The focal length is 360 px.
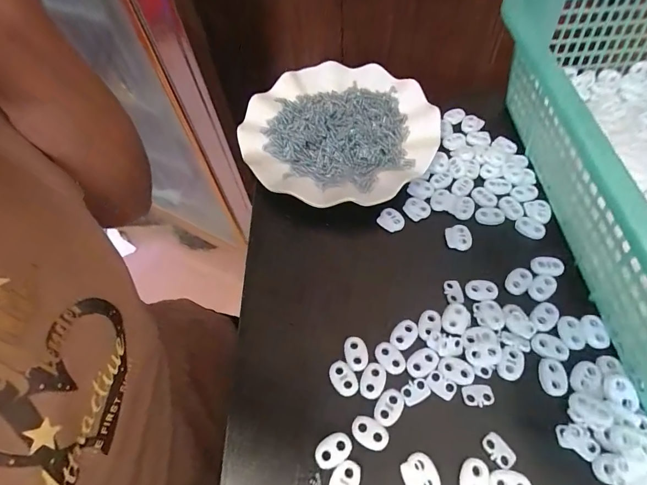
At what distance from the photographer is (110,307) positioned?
223mm

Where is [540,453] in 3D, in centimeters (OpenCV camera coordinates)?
(12.7, 12.4, 21.0)

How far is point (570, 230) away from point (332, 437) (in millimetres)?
222

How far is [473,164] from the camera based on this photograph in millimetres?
323

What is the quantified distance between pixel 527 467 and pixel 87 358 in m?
0.260

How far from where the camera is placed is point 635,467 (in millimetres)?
192

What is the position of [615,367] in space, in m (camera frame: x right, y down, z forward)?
(0.187, 0.080, 0.229)

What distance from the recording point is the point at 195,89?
1.774 feet

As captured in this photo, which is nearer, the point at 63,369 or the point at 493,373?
the point at 63,369

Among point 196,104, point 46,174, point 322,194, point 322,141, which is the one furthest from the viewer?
point 196,104

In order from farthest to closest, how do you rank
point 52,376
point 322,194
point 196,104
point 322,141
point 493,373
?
point 196,104 → point 322,141 → point 322,194 → point 493,373 → point 52,376

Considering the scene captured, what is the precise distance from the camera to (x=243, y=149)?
337 millimetres

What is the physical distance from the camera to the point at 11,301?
179 mm

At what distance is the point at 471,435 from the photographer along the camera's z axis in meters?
0.215

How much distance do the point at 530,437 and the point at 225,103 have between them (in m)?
0.538

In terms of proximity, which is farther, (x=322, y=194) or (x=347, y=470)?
(x=322, y=194)

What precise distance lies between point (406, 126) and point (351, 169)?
0.235 ft

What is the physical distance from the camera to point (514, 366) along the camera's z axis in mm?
233

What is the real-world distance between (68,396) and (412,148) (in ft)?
0.989

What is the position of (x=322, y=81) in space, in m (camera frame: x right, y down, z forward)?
(-0.002, -0.177, 0.392)

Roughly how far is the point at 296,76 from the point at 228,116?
0.205 meters

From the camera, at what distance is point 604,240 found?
0.223 metres

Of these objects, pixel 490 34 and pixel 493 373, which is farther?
pixel 490 34
